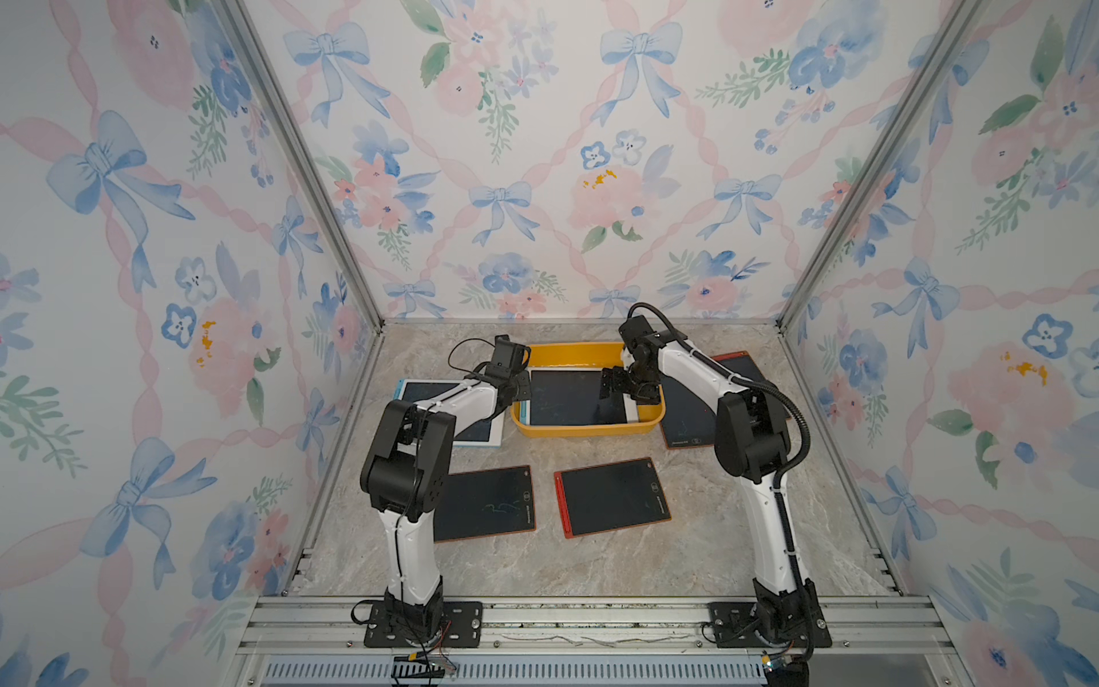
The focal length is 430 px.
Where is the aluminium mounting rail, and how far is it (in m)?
(514, 627), 0.768 m
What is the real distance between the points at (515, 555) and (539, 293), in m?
0.675
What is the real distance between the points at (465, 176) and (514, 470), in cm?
66.1
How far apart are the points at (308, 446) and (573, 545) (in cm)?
61.3
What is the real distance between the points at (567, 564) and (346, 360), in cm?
75.5
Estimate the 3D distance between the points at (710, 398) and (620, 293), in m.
0.587
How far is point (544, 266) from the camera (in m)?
1.127
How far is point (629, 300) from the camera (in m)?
1.214
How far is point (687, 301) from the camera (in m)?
1.221
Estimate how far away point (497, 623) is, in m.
0.771
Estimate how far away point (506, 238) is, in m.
1.063
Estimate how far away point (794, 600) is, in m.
0.653
